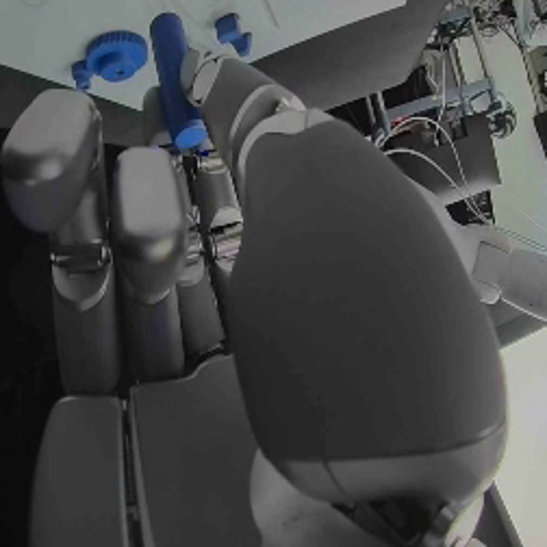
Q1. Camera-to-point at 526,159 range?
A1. about 2380 millimetres

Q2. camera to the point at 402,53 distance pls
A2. about 429 millimetres

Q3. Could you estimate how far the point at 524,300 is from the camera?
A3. about 426 millimetres

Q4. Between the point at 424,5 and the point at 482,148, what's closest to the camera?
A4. the point at 424,5

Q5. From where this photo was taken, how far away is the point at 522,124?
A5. about 2262 millimetres

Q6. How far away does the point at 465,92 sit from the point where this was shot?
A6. about 1136 millimetres

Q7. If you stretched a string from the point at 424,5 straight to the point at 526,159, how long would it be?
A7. about 3379 millimetres

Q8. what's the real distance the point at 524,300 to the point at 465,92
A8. about 1150 millimetres

